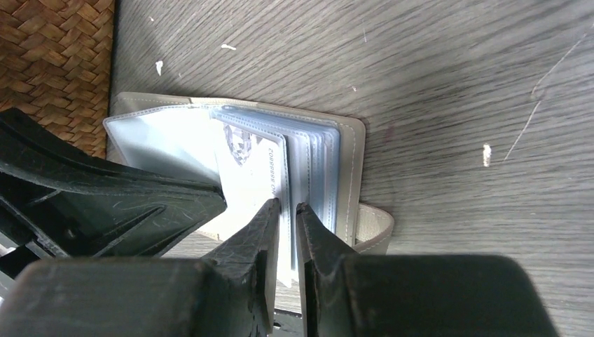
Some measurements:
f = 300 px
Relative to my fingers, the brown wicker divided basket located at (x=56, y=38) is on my left.
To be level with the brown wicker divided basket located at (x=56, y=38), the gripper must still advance 87 mm.
